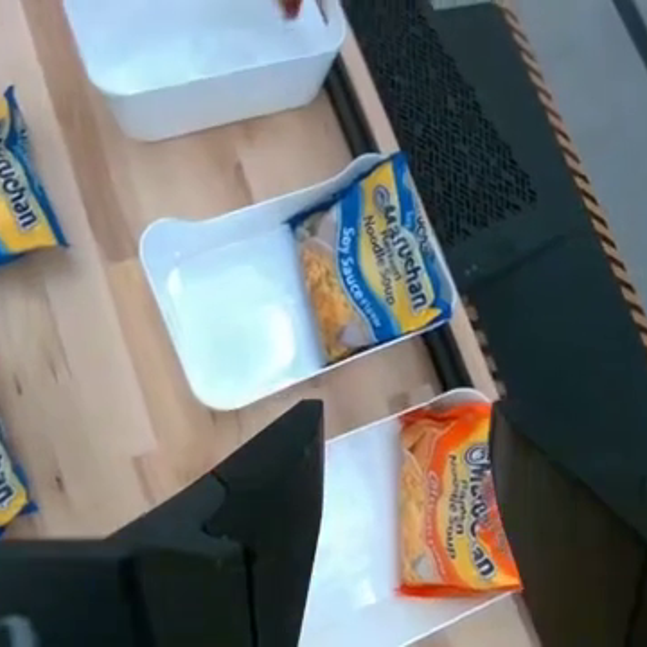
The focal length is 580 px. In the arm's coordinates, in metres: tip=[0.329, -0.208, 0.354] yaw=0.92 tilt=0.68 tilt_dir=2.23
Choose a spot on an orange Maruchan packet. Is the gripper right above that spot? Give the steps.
Orange Maruchan packet: at (457, 563)
Spot straight below the gripper: (272, 484)
Error right in the picture ≈ 0.115 m
Error up in the picture ≈ -0.051 m
Picture right, in the arm's axes = (cos(yaw), sin(yaw)) = (cos(0.92), sin(0.92)) = (0.606, 0.796)
Picture up, in the arm's axes = (-sin(yaw), cos(yaw)) = (-0.796, 0.606)
Move = error right * picture right + error up * picture up = 0.115 * (0.606, 0.796) + (-0.051) * (-0.796, 0.606) = (0.110, 0.061) m
New position = tip + move = (0.329, -0.208) + (0.110, 0.061) = (0.439, -0.147) m
Length of the move = sqrt(0.110^2 + 0.061^2) = 0.126 m
Lined up (within 0.02 m)? 0.126 >= 0.02, so no
